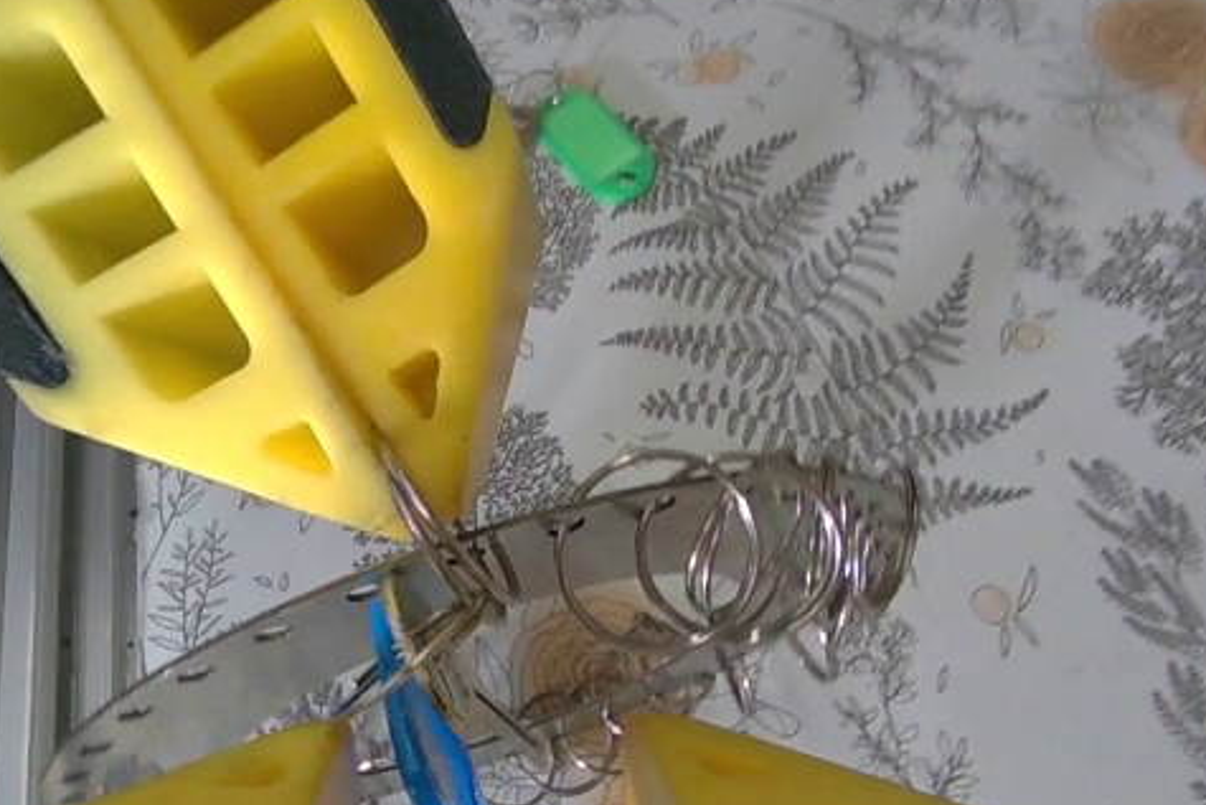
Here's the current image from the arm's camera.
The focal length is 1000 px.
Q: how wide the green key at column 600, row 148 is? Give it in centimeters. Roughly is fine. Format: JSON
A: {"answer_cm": 2}
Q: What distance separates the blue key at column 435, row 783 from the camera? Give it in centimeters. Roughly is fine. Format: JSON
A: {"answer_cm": 10}
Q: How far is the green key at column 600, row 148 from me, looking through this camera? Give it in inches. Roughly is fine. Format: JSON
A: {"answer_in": 12}
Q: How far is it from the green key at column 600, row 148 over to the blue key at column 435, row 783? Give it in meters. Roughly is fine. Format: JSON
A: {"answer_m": 0.23}
